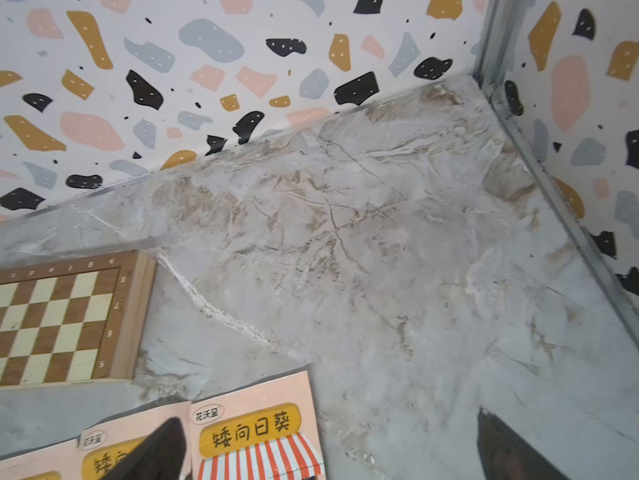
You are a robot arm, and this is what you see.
Query: how far the chessboard located at x=48, y=323 from gripper fingers
(in centimetres) Just the number.
Result: 34.9
